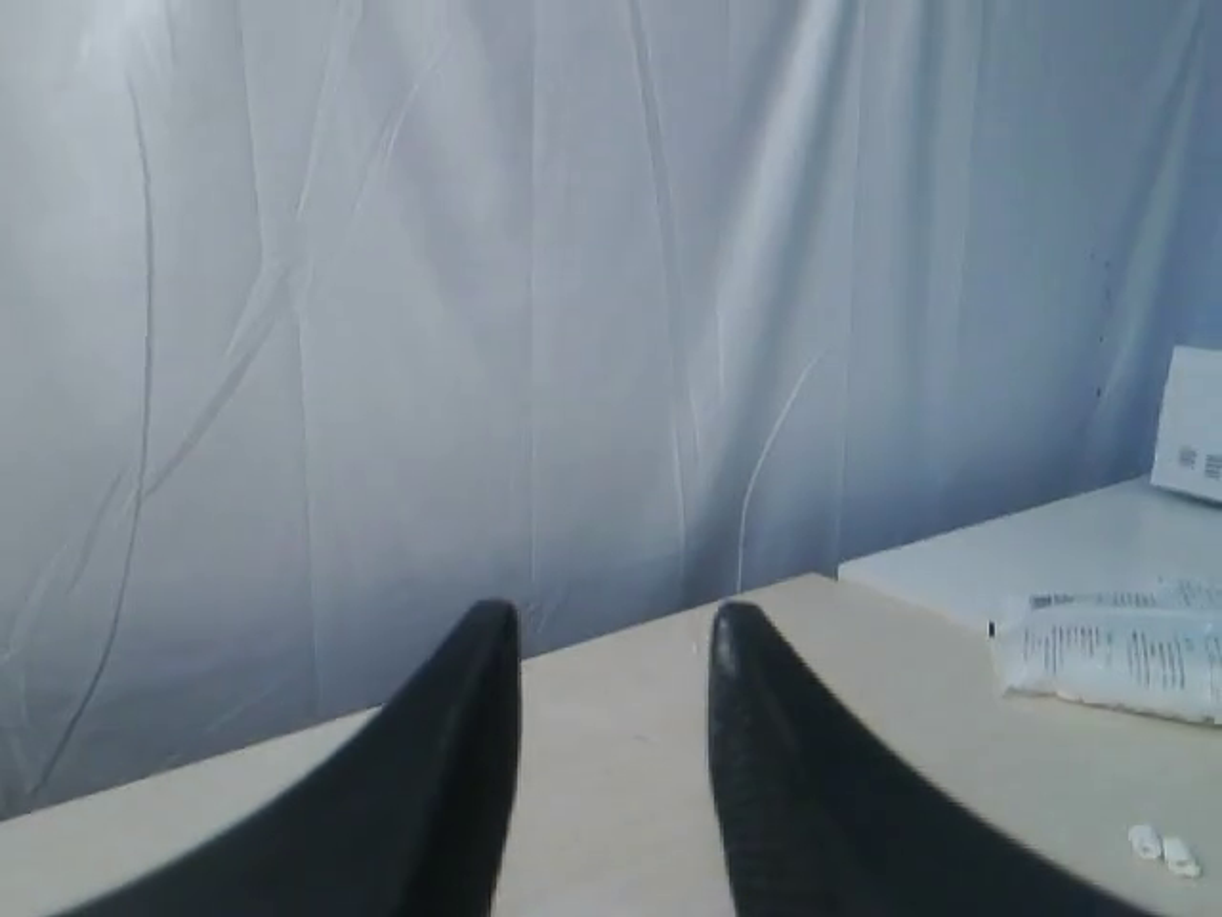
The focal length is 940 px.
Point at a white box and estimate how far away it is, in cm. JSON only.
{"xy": [1196, 425], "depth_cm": 135.2}
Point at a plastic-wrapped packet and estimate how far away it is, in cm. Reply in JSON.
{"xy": [1117, 652], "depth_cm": 84.0}
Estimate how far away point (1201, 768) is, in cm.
74.9
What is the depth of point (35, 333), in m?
0.740
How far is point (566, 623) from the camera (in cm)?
108.7
